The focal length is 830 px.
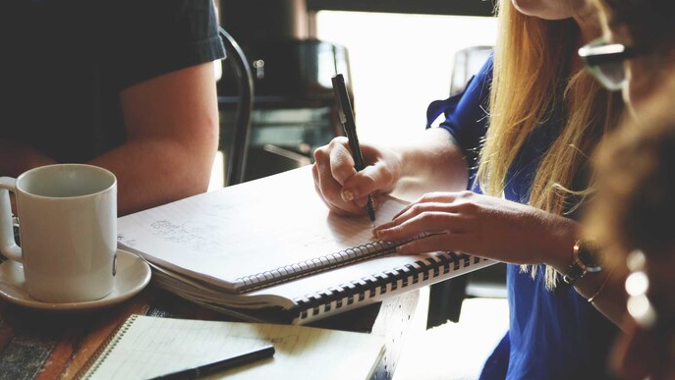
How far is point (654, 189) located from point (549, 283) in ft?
2.57

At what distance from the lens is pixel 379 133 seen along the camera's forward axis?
3303 mm

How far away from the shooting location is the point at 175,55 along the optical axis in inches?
53.1

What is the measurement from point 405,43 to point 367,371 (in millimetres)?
2508

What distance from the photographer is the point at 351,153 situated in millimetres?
1214

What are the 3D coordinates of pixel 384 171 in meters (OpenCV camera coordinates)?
(0.07, -0.03, 1.19)

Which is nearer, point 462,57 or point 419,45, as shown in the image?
point 462,57

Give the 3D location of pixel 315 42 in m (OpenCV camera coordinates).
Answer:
(-0.07, -0.49, 2.74)

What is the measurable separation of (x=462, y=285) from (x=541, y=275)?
0.68m

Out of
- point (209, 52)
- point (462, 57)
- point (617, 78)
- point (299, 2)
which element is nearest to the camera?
point (617, 78)

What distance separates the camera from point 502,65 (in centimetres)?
132

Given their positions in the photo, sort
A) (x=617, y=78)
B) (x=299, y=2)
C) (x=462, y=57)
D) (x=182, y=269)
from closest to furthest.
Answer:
(x=617, y=78)
(x=182, y=269)
(x=462, y=57)
(x=299, y=2)

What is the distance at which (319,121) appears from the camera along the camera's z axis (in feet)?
8.97

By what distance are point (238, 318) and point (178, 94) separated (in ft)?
1.77

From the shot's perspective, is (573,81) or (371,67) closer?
(573,81)

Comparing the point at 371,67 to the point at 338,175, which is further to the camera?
the point at 371,67

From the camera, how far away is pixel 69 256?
895 millimetres

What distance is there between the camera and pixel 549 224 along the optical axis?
1.01 metres

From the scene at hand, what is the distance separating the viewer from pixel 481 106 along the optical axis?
4.65ft

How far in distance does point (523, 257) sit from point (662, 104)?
24.8 inches

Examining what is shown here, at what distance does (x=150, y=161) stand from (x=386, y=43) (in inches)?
82.0

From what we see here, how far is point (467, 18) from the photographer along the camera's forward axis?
9.86 ft

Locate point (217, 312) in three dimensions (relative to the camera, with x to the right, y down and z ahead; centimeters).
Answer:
(-13, 14, 94)
